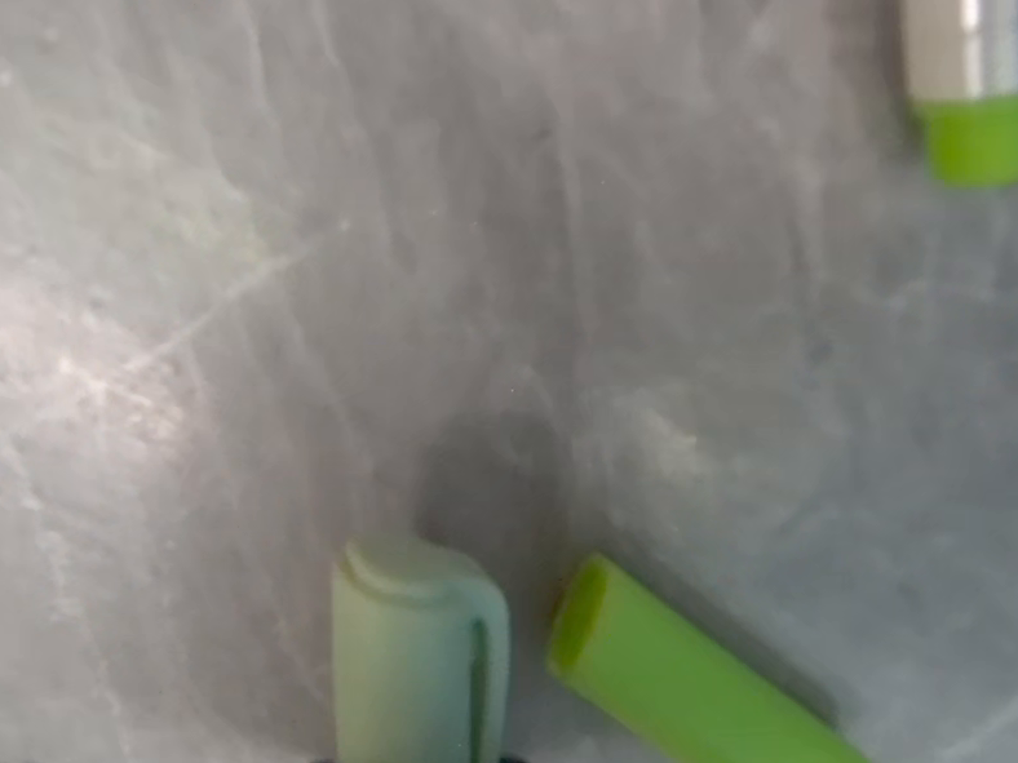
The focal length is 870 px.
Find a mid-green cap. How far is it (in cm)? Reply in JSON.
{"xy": [633, 653], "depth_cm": 9.1}
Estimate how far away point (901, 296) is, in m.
0.087
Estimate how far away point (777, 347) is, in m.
0.089
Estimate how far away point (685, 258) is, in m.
0.086
